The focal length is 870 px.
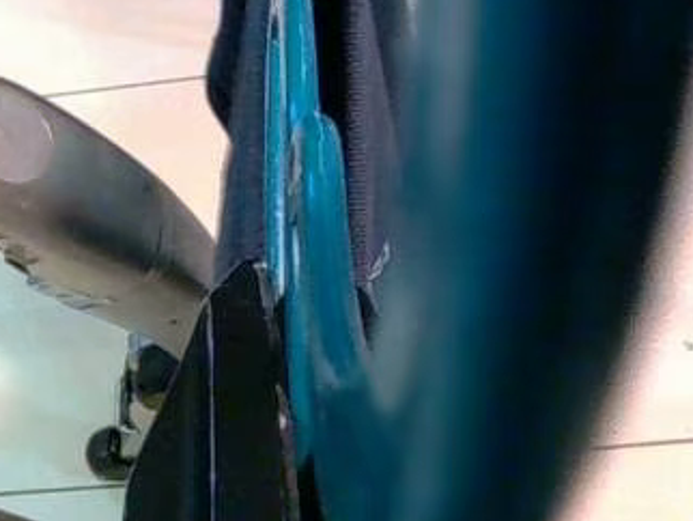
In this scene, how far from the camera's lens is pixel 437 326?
6.0 centimetres

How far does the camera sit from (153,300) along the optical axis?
0.54m

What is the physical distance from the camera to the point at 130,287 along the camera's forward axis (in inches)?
20.14

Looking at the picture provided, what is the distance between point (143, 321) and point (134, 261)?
0.07 meters

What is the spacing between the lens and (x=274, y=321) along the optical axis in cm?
8.1

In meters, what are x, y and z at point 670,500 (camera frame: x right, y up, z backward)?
(0.299, -0.222, -0.898)

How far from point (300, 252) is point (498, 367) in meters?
0.03

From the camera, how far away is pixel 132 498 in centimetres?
7.2

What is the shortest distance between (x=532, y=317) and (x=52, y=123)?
43.0 cm

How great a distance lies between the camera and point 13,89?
1.424ft

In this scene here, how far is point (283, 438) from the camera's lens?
73mm

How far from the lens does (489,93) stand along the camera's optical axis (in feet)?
0.16

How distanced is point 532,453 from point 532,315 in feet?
0.03

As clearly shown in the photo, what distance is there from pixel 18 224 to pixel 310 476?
38.7cm

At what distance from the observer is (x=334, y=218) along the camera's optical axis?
80 millimetres

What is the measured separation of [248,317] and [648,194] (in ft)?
0.13

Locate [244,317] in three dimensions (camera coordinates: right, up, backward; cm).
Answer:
(-1.0, -0.5, -8.0)

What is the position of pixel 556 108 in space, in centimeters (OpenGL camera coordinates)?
(1.1, 0.8, -4.8)
